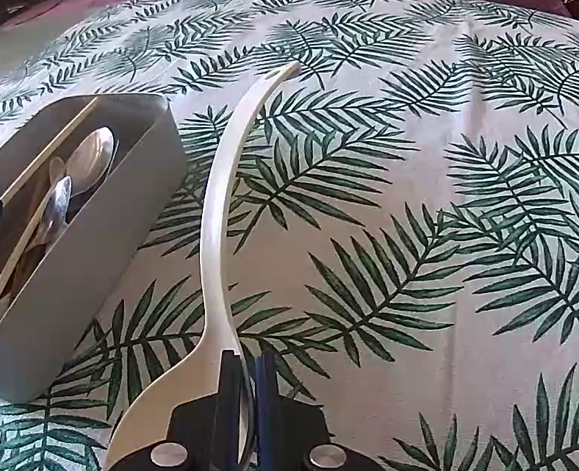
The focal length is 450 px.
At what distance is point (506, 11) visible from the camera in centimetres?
49.6

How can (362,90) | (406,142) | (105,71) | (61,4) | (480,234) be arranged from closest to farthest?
(480,234)
(406,142)
(362,90)
(105,71)
(61,4)

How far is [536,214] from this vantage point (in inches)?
9.78

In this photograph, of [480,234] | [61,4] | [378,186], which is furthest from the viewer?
[61,4]

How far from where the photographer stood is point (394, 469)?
0.161 metres

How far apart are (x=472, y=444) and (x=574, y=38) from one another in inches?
20.08

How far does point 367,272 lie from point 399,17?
38.7 cm

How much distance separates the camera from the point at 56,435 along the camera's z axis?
0.591ft

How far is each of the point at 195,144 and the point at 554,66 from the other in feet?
1.190

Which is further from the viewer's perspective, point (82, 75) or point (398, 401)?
point (82, 75)

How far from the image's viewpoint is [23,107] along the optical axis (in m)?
0.446

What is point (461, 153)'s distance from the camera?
0.293 meters

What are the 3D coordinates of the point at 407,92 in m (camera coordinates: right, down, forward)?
(0.099, -0.118, 0.355)

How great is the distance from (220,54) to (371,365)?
1.227 feet

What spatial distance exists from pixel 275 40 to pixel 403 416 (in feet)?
1.344

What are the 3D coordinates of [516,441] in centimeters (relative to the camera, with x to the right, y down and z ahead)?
(9.8, 8.5, 16.1)

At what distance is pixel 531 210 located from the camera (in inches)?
9.91

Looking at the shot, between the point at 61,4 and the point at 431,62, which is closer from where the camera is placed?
the point at 431,62

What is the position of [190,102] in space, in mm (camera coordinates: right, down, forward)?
(-85, -117, 379)

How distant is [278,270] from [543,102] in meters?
0.281

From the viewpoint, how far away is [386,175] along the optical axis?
0.931ft

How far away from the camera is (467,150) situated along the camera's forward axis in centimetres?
29.5

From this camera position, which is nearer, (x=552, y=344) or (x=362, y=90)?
(x=552, y=344)
